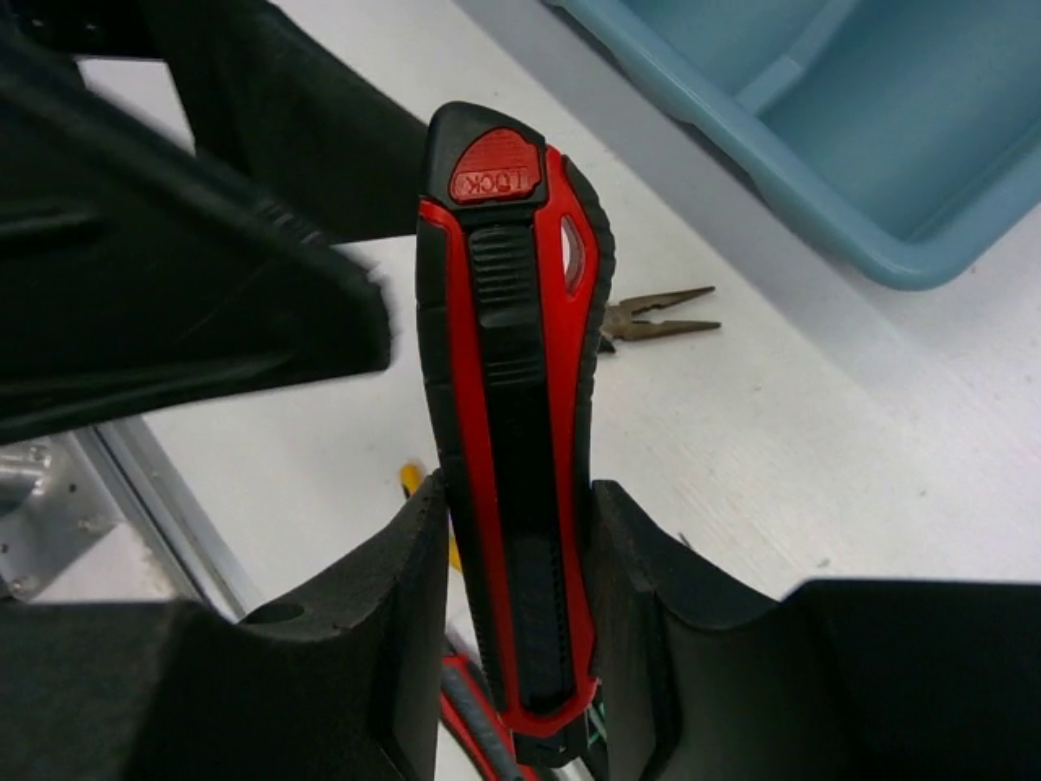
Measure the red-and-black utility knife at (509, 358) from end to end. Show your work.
Actual size ≈ 13.0 cm
Opposite edges: (494, 702), (521, 122)
Size in pixels = √((521 - 494)² + (702 - 122)²) = 581 px
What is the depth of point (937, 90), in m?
0.36
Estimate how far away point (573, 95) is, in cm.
41.3
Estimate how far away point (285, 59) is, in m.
0.15
